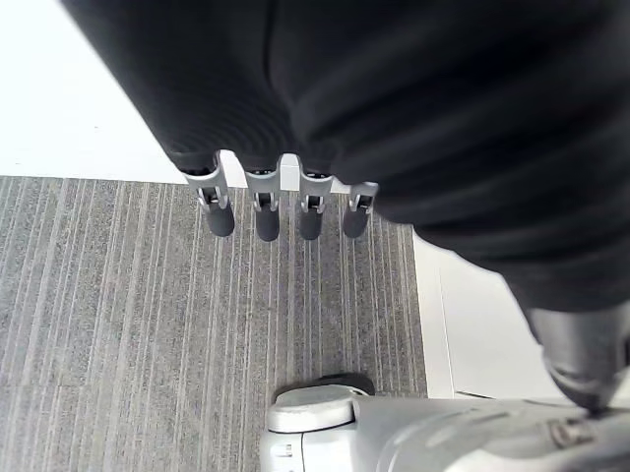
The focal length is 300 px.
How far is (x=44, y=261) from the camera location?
54.8 centimetres

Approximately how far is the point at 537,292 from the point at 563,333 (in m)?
0.019

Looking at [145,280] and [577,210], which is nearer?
[577,210]

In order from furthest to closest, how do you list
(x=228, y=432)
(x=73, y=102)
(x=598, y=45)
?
(x=228, y=432) → (x=73, y=102) → (x=598, y=45)

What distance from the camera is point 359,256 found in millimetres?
612

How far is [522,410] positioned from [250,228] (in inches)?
21.16

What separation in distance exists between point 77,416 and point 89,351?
0.104 meters

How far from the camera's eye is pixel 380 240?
62.5 centimetres

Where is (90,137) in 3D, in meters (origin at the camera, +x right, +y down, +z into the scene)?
(-0.396, -0.181, 0.504)

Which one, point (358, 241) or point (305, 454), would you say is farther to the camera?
point (358, 241)

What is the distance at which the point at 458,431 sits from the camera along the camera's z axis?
5.64 inches

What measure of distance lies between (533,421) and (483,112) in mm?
140

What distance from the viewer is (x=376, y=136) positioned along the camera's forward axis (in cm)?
6.2

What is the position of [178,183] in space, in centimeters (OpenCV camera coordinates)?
(-30.2, -12.6, 61.9)

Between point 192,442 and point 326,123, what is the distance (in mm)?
612

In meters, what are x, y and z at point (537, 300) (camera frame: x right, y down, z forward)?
(0.057, 0.015, 0.079)

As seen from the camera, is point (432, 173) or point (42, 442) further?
point (42, 442)

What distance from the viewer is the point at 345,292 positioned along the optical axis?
1.940 feet

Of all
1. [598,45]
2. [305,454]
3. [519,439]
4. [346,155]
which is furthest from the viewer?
[305,454]

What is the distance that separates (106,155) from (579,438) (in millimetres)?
702

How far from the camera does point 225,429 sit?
515 mm

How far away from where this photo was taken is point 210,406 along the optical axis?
52.0 cm

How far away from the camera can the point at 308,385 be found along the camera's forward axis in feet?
1.788
